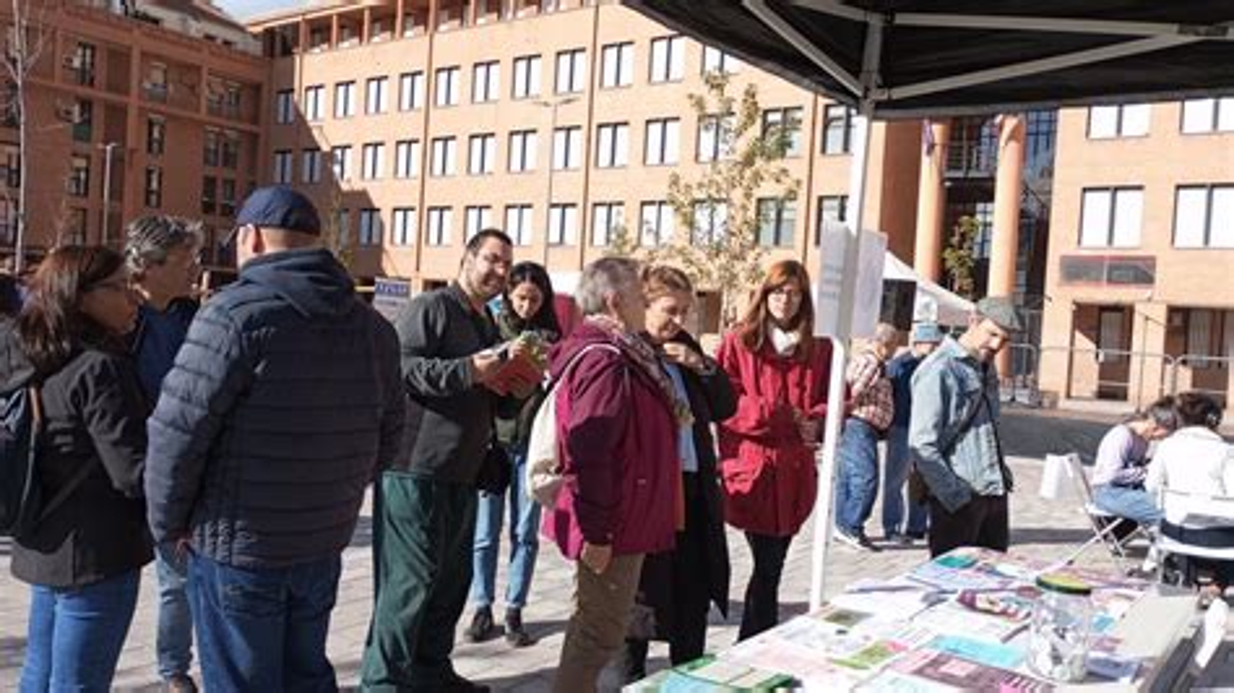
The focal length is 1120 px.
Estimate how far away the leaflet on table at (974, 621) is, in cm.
349.4
